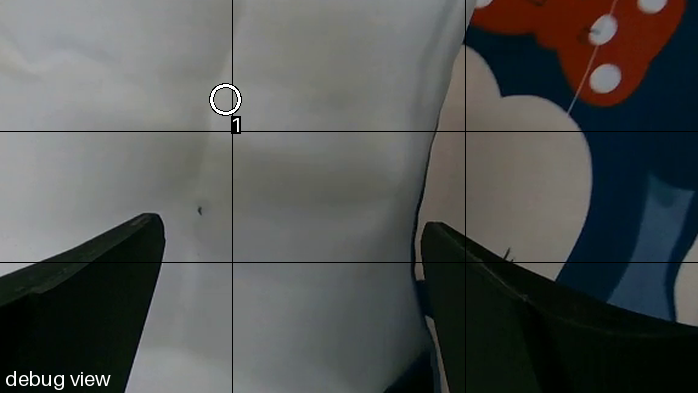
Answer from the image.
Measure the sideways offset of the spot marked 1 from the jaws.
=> 1.0 inches to the left
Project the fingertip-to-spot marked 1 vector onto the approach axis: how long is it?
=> 2.2 inches
